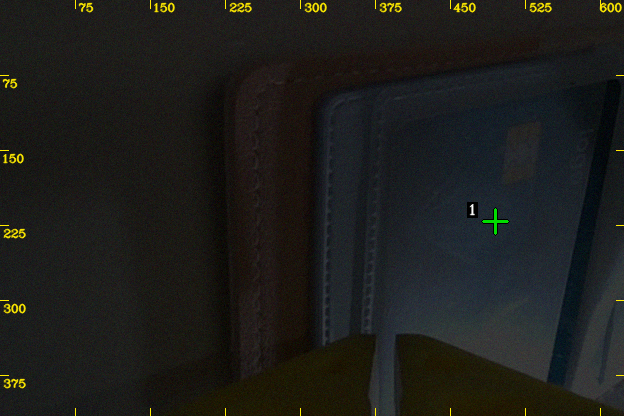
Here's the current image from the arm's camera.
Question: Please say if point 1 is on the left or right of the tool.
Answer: right

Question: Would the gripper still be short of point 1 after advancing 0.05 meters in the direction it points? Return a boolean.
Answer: false

